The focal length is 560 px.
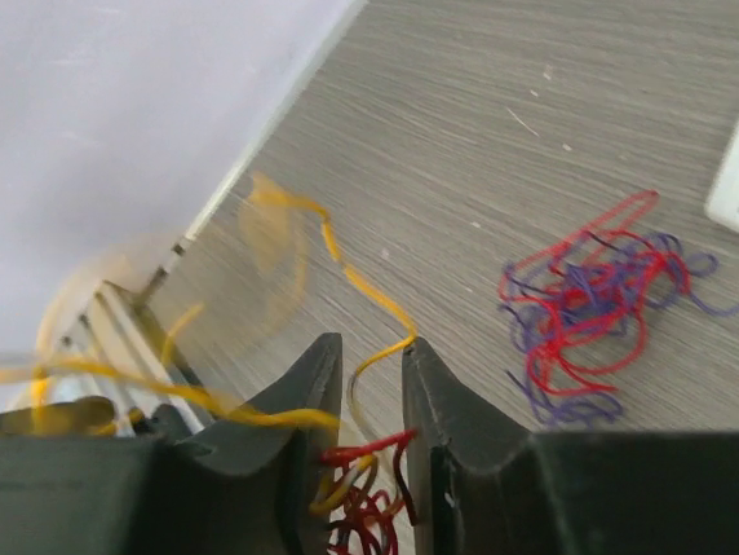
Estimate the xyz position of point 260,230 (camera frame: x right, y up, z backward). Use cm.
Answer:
(-9.5, 4.1, -49.2)

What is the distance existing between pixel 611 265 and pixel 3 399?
0.62m

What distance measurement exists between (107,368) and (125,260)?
147 mm

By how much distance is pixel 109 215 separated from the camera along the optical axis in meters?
0.58

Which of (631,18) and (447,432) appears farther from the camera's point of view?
(631,18)

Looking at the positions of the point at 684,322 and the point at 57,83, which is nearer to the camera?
the point at 684,322

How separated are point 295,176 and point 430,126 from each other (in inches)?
5.32

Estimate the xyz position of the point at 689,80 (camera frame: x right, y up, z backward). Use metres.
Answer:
(0.184, 0.113, -0.316)

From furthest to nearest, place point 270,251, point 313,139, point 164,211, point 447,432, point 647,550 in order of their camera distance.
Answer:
point 164,211 > point 313,139 > point 270,251 > point 447,432 > point 647,550

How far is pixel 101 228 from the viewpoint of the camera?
1.915ft

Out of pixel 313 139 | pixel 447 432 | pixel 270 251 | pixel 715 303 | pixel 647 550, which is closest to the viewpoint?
pixel 647 550

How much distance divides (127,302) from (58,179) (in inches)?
5.40

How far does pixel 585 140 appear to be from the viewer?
1.111ft

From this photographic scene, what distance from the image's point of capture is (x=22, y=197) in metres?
0.53

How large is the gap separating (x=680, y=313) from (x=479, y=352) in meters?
0.11

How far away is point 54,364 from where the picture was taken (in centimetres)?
59.5

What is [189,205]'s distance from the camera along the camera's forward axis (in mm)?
627

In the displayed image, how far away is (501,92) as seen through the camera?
1.296ft

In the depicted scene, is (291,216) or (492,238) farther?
(291,216)

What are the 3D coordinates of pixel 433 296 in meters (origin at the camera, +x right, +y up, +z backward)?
(0.041, -0.012, -0.357)

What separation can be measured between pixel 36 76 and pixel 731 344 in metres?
0.56

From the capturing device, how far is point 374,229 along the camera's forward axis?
41.2 cm

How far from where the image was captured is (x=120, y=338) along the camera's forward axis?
1.789 ft
